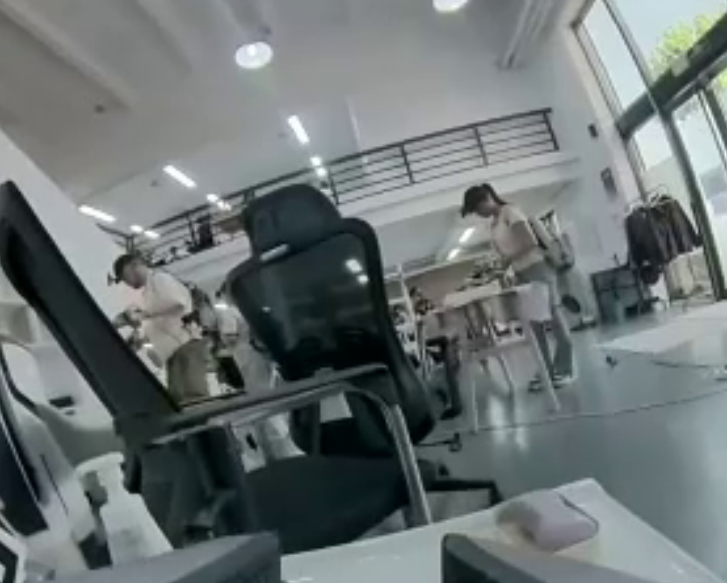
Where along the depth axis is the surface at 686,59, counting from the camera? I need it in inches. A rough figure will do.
127 inches.
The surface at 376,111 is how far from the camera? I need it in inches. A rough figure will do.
247 inches.
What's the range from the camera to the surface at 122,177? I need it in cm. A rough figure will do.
635 centimetres.
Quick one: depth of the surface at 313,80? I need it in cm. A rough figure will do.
606 centimetres.
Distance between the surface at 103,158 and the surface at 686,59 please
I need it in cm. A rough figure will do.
833 centimetres.
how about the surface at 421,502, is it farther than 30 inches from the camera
No.
